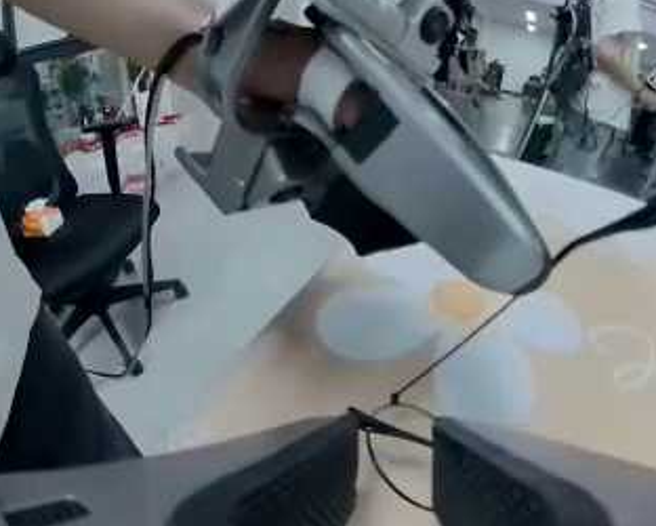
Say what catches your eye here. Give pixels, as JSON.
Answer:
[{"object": "glasses", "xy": [451, 350]}]

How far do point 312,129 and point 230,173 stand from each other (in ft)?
0.17

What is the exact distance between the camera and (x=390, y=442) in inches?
5.27

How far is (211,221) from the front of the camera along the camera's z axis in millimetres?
1688

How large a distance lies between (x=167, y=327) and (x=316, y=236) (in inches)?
30.36

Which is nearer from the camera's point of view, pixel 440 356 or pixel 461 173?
pixel 461 173

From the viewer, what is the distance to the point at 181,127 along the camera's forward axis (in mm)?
1852

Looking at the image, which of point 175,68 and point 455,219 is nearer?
point 455,219

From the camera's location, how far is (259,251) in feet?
4.85

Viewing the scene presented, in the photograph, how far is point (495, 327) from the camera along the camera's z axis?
0.18 meters

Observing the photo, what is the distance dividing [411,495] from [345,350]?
0.09 meters

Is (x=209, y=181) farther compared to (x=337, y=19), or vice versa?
(x=209, y=181)

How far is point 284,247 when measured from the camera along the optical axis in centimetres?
149.8

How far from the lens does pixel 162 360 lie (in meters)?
1.03

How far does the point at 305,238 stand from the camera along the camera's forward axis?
154.3 centimetres

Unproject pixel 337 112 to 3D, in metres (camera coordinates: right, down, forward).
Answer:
(0.002, -0.051, 0.102)

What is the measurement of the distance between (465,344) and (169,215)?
1901 millimetres

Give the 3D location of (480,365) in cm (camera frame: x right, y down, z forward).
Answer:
(8.6, 6.0, 16.3)
